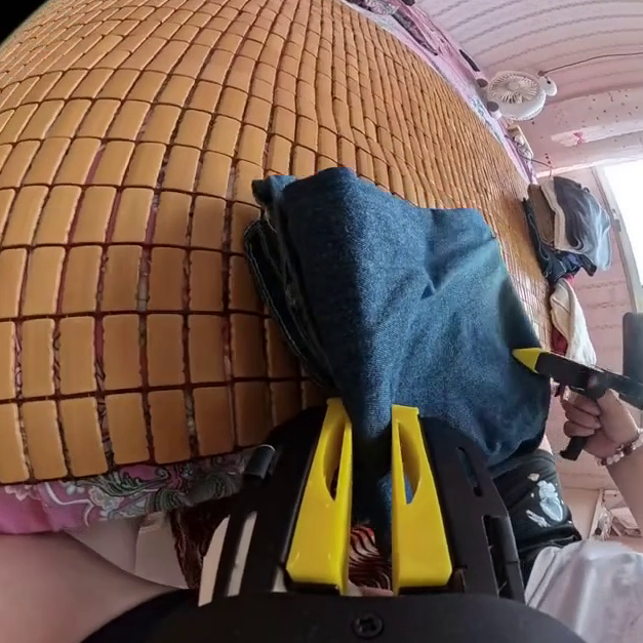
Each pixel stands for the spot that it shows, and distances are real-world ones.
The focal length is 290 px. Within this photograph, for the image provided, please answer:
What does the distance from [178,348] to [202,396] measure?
0.091ft

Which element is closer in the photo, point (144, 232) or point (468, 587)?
point (468, 587)

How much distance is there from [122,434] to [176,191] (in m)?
0.135

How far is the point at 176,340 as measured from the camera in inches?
5.64

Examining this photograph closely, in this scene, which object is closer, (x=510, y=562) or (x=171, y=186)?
(x=510, y=562)

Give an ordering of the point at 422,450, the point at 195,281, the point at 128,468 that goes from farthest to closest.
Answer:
the point at 195,281, the point at 128,468, the point at 422,450

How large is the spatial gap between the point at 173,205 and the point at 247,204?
0.047m

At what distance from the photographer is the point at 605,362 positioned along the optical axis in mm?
1079

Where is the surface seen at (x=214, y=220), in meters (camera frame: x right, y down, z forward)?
(-0.064, -0.062, 0.170)

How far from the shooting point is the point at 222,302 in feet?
0.530

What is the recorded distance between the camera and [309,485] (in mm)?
74

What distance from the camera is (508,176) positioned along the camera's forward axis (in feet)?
2.324

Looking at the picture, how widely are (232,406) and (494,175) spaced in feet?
2.552

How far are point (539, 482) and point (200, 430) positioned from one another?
41.3 cm

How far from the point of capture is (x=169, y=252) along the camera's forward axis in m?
0.151

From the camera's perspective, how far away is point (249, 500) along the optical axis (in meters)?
0.070

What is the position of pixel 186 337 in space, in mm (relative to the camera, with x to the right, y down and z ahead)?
(-71, 5, 146)

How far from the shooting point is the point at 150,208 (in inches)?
5.86

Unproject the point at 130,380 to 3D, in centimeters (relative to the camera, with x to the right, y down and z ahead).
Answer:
(-9.5, 2.3, 12.6)

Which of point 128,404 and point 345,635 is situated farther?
point 128,404

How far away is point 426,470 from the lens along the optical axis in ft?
0.245

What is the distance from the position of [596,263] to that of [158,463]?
1.001m

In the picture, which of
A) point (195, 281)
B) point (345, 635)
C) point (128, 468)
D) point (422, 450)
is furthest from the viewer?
point (195, 281)
